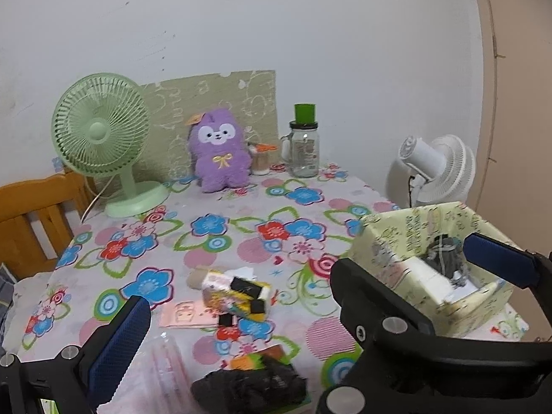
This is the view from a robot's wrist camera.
If a vertical line swept across the image from left to right, which would it hit last: the green desk fan or the purple plush?
A) the purple plush
B) the green desk fan

A)

A point one quarter of the way from the green desk fan toward the purple plush lies on which side of the green desk fan, right or left?
A) left
B) right

B)

Is the claim 'the purple plush is nearer the camera than the green desk fan' false?
A) no
B) yes

B)

Which would a lidar pulse from the camera bounce back from sooner: the purple plush or the green desk fan?
A) the green desk fan
B) the purple plush

A)

